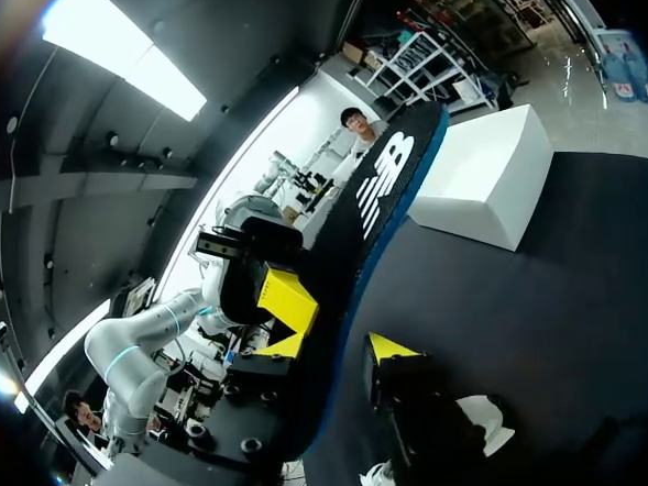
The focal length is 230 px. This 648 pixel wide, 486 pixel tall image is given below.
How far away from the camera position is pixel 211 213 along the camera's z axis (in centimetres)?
449.0

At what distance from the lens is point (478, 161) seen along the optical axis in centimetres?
36.1

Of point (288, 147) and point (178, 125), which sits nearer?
point (178, 125)

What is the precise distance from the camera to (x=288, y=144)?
170.11 inches

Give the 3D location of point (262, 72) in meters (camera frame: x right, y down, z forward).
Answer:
(-1.324, -3.523, 3.692)

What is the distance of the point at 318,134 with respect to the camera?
4.302 meters

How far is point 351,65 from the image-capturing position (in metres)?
3.902

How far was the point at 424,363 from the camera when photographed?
7.6 centimetres

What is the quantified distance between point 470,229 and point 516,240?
0.109m

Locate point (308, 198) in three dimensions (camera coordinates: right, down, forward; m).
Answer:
(-0.271, -0.776, 3.977)

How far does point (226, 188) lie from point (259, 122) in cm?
150.6

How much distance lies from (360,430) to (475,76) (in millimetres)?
3615

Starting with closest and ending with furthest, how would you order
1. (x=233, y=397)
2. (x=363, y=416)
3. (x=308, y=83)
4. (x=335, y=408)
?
(x=233, y=397) → (x=363, y=416) → (x=335, y=408) → (x=308, y=83)

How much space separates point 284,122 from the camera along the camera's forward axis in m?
4.231

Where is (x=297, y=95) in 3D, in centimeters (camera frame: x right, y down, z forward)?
(-59.3, -309.4, 411.0)

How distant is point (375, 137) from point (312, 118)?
3.003 metres

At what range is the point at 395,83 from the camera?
3618mm

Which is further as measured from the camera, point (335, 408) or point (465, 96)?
point (465, 96)

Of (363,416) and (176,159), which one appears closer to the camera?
(363,416)

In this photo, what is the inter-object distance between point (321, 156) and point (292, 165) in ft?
8.762

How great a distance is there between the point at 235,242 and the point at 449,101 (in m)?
4.530

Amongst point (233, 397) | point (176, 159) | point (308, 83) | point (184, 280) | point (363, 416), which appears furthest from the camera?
point (184, 280)

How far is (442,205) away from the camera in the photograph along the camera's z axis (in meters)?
0.422
